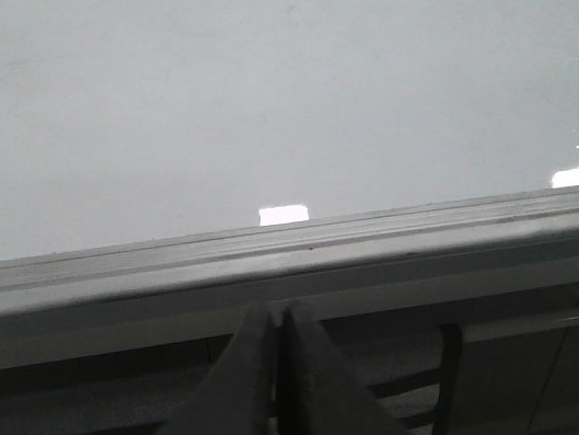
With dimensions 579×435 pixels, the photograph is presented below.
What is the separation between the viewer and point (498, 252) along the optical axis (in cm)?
21.7

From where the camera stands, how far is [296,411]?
8.6cm

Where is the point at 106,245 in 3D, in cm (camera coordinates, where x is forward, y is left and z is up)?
(20.3, 6.9, -1.1)

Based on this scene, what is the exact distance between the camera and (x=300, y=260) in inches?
7.97

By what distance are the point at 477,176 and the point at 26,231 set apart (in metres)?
0.176

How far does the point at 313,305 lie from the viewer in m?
0.212

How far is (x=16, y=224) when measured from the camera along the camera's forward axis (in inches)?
7.82

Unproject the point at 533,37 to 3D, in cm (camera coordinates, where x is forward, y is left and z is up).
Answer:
(22.5, -10.1, 7.5)

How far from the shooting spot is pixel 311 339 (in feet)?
0.316

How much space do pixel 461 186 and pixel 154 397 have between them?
7.13 inches

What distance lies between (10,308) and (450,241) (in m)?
0.161

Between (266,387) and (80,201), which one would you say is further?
(80,201)

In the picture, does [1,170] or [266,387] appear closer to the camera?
[266,387]

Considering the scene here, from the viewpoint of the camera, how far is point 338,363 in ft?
0.294

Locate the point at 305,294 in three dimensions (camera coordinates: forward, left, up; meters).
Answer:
(0.208, -0.006, -0.029)

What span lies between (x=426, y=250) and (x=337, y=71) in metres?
0.078

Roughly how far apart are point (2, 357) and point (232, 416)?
0.525 feet

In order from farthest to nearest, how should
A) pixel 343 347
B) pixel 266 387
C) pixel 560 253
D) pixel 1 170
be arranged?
pixel 343 347, pixel 560 253, pixel 1 170, pixel 266 387

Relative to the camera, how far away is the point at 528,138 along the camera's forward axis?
0.224 m

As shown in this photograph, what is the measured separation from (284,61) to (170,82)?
45 mm

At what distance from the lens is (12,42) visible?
19.8 cm

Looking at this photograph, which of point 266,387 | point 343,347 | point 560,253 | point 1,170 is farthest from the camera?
point 343,347

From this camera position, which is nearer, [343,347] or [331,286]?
[331,286]
